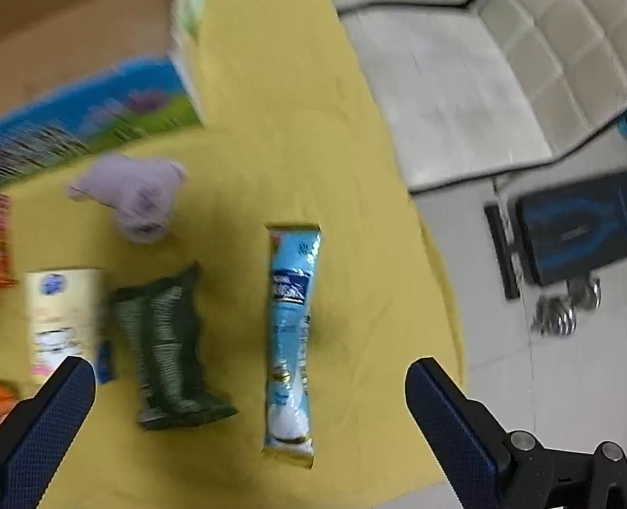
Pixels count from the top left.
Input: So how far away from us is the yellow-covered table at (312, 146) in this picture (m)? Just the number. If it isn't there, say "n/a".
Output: 0.294
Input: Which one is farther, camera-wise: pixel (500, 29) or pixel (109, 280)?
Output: pixel (500, 29)
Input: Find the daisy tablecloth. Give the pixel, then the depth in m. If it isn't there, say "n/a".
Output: n/a
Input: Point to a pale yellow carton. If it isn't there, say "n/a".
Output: (64, 314)
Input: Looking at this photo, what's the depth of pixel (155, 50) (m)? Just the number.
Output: 0.304
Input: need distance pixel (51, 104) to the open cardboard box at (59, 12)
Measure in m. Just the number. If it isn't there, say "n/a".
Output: 0.248
